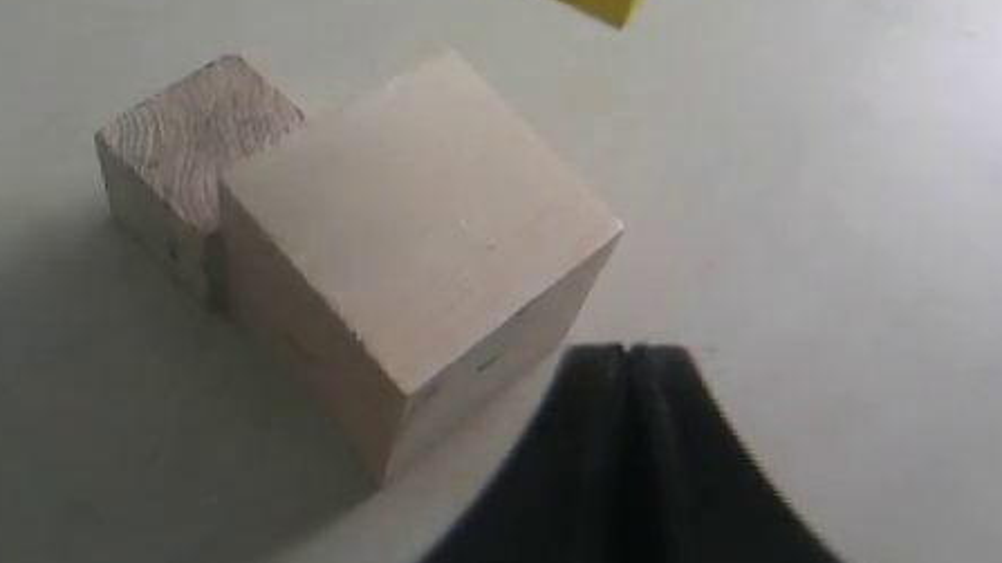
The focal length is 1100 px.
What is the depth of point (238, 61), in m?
0.344
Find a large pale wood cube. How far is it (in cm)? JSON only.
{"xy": [418, 252], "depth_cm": 29.4}
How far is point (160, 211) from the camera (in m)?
0.322
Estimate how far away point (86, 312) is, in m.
0.341
